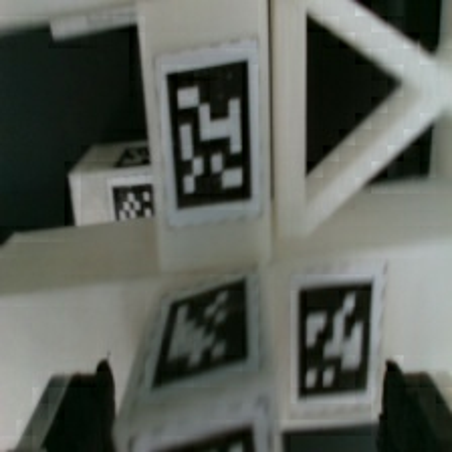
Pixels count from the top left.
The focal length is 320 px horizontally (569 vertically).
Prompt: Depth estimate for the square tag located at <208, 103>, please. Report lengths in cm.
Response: 7.7 cm

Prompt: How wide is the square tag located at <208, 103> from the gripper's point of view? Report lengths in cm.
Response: 2.3 cm

